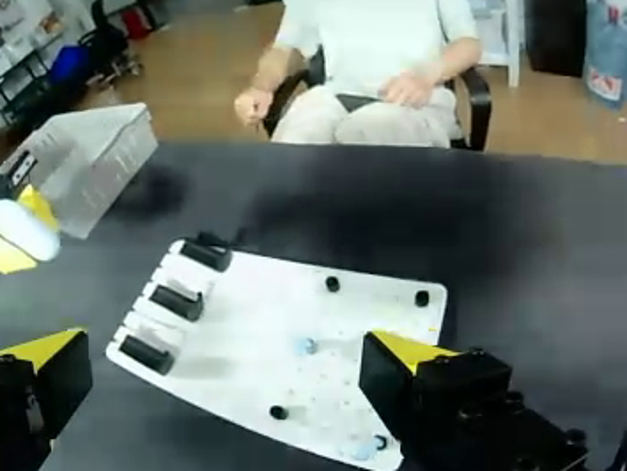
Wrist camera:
**Question:** Estimate depth: the spot at (548, 257). A rough figure will do. Spell it out.
**Answer:** thirty centimetres

**Question:** Identify whichever of the spot at (464, 18) and the spot at (500, 61) lies farther from the camera.
**Answer:** the spot at (500, 61)

**Question:** Could you estimate how far the spot at (385, 183) is from the camera? A rough figure will do. Spell it out.
**Answer:** forty-one centimetres

**Question:** Could you figure out which of the spot at (89, 247) and the spot at (41, 78) is farther away?
**Answer:** the spot at (41, 78)

**Question:** Camera distance of the spot at (167, 73)? A rough figure will do. Spell it out.
**Answer:** two hundred seventy-eight centimetres

